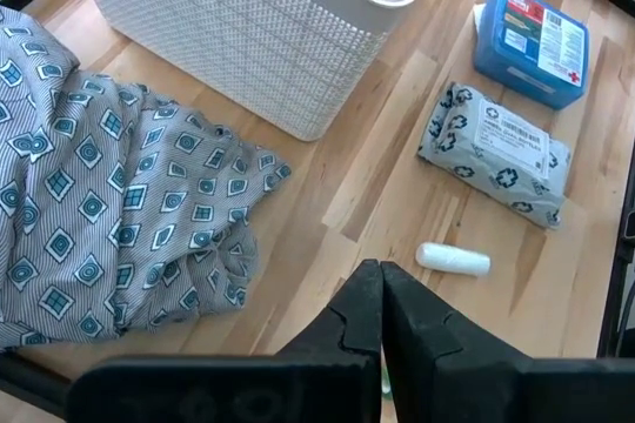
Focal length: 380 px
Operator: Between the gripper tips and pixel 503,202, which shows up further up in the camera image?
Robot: Pixel 503,202 is further up in the camera image.
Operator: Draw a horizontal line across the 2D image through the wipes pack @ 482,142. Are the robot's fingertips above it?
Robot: No.
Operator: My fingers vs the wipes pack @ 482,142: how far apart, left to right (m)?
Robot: Around 0.139 metres to the right.
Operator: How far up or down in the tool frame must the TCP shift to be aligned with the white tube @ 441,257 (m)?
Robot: Go 0.123 metres down.
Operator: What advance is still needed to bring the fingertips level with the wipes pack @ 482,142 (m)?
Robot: Around 0.333 metres forward.
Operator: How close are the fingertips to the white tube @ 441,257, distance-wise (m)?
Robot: 0.303 metres in a straight line.
